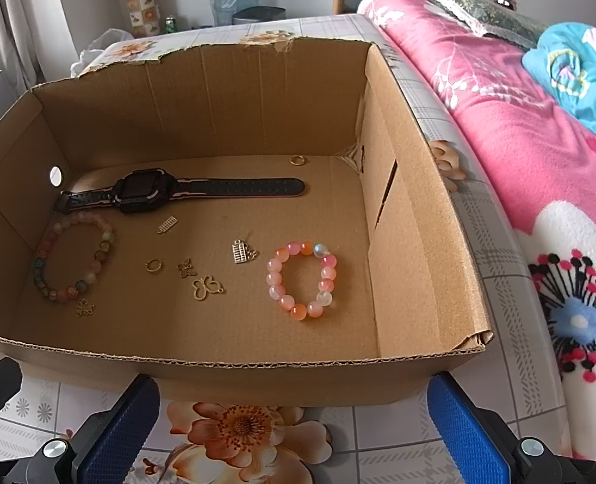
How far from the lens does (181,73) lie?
225 mm

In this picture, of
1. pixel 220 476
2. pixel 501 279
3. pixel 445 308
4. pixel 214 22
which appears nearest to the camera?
pixel 445 308

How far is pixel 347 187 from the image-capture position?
0.892 feet

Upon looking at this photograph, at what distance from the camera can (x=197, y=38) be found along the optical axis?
20.96 inches

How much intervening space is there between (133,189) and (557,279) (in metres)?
0.352

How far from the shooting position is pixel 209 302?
0.690 feet

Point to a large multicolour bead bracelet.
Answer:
[104,250]

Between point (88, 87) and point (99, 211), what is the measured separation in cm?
11.2

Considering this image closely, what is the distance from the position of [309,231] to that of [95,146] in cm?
22.3

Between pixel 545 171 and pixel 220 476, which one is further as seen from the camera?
pixel 545 171

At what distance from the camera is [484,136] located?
1.012ft

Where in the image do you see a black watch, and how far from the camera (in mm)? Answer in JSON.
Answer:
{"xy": [145, 191], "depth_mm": 252}

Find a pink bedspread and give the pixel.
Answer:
(585, 255)

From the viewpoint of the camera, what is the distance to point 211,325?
20.1 cm

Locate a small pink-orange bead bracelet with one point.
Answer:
[324,277]

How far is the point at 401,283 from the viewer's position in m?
0.158

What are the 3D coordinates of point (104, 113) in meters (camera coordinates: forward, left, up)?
(0.244, 0.168, 0.119)

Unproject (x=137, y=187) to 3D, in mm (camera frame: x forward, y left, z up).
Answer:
(255, 134, 49)

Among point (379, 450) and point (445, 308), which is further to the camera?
point (379, 450)

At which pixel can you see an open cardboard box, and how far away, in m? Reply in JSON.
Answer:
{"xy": [286, 375], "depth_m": 0.092}

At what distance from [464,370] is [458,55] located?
463 mm

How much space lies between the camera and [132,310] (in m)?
0.206
